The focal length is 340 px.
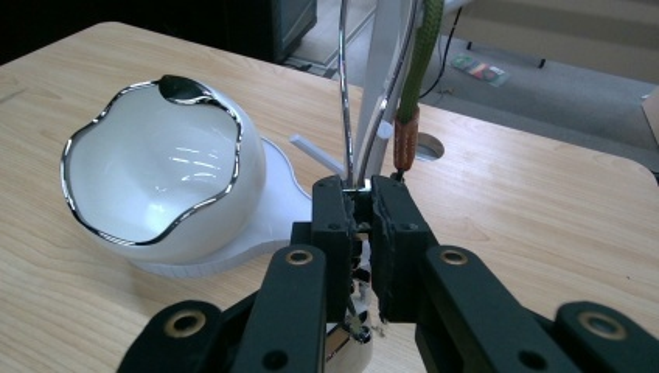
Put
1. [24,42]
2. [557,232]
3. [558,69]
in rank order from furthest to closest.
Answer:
[558,69] > [24,42] > [557,232]

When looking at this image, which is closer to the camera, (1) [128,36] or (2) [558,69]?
(1) [128,36]

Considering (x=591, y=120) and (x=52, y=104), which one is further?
(x=591, y=120)

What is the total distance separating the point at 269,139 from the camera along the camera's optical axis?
377 millimetres

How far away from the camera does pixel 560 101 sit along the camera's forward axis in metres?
1.705

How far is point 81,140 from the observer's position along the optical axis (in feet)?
0.771

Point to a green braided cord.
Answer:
(420, 53)

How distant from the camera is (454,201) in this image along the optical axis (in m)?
0.333

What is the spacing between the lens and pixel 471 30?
129.5 cm

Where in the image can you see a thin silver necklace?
(342, 94)

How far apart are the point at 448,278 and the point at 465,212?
28.1 cm

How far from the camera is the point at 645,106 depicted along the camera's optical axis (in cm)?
169.6

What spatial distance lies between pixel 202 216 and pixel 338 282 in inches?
5.68

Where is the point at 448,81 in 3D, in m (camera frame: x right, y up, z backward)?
(0.625, 0.547, -1.761)

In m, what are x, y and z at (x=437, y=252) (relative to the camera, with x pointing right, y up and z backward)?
(0.024, -0.014, -0.073)

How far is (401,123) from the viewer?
0.602 ft

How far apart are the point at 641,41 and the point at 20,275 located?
166.1 cm

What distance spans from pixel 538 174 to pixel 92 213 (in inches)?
16.30

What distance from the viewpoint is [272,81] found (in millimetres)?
457
